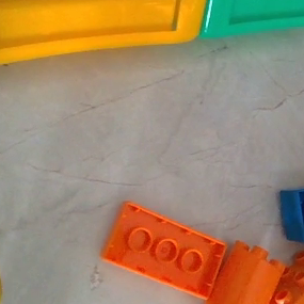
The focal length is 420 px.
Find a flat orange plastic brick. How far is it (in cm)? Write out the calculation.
Location: (162, 247)
Opposite edges: (111, 228), (217, 271)
Size in pixels = sqrt((217 - 111)^2 + (271 - 228)^2) = 114 px
Real size ≈ 6.4 cm
Distance = focal length * real size / size in pixels = 420 * 6.4 / 114 = 23.6 cm
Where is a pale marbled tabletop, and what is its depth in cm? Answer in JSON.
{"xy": [82, 133], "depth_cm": 22.9}
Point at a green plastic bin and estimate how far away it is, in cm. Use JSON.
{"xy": [295, 16], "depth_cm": 26.2}
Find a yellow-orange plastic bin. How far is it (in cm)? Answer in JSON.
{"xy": [82, 27], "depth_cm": 20.0}
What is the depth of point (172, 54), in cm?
26.0
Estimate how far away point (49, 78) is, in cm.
22.7
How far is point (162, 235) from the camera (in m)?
0.228
